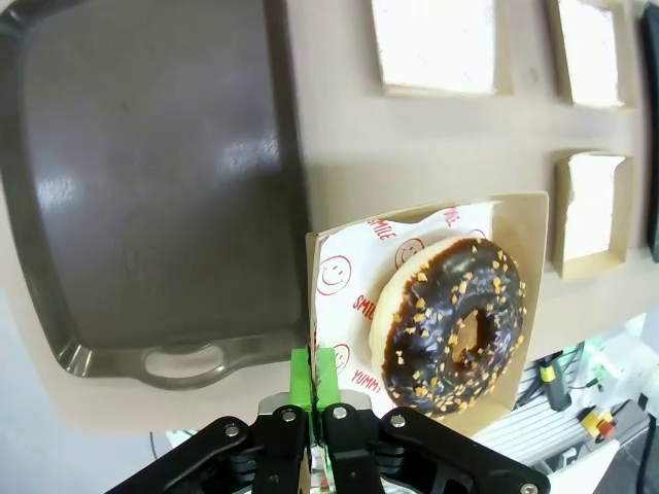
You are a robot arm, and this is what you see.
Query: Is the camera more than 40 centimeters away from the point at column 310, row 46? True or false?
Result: False.
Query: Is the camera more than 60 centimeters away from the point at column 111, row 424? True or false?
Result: False.
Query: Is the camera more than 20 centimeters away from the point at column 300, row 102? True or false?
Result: True.
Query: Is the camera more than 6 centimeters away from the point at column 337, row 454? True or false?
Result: True.
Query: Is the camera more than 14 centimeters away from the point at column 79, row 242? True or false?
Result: True.
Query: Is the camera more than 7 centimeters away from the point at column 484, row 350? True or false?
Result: True.
